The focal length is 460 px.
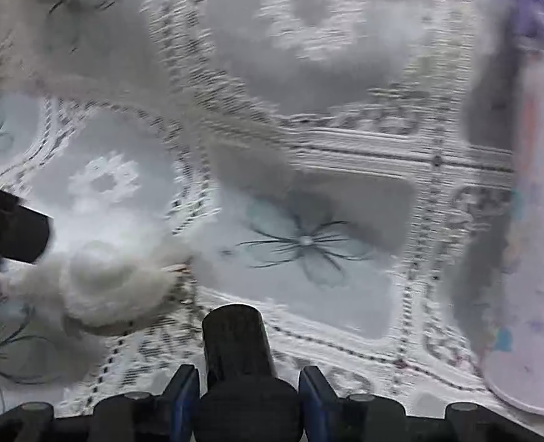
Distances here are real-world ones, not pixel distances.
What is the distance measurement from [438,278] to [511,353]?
6.1 centimetres

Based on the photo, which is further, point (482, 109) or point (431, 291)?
point (431, 291)

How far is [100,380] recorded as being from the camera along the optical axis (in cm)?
18.7

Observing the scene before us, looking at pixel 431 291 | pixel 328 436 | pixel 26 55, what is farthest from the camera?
pixel 26 55

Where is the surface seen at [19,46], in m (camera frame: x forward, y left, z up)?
(0.254, 0.159, 0.115)

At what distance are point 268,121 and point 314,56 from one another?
37mm

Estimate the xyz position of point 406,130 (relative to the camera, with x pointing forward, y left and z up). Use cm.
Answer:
(20.3, -6.0, 4.1)

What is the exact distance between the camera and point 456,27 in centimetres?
17.9

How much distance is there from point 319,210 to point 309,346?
0.232 feet

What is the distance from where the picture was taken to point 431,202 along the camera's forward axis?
0.213 metres

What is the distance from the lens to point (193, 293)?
0.221m

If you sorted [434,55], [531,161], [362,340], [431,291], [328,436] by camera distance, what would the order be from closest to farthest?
[328,436]
[531,161]
[434,55]
[362,340]
[431,291]

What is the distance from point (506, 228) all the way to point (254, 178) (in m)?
0.130

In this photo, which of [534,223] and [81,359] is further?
[81,359]

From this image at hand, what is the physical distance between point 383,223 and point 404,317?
0.156 ft

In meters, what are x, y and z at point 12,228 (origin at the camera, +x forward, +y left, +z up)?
(0.094, 0.058, -0.001)

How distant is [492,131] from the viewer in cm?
19.5

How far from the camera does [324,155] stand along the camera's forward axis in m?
0.214

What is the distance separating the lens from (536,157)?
0.160 metres

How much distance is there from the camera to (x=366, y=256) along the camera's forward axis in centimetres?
24.1

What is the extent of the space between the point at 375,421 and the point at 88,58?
9.20 inches

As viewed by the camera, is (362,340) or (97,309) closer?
(97,309)

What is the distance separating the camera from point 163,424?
0.288 ft
